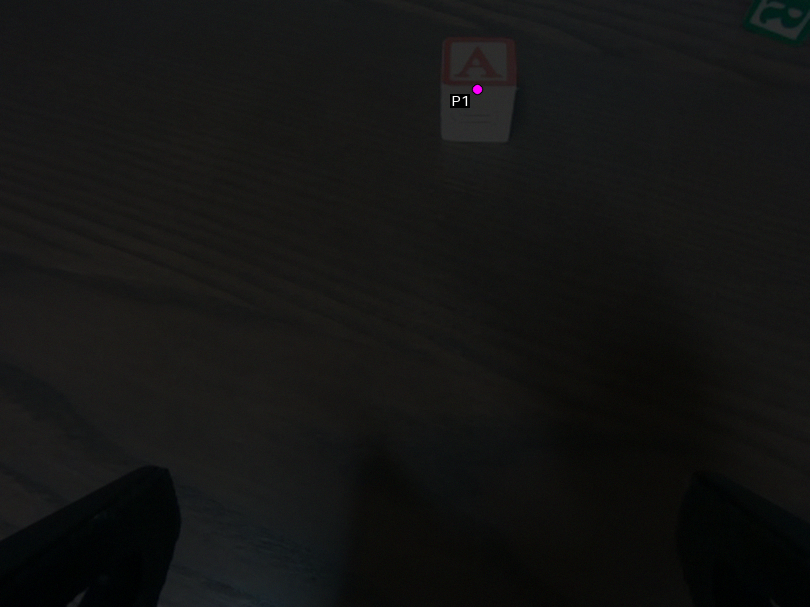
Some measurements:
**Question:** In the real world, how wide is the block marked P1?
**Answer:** 30 mm

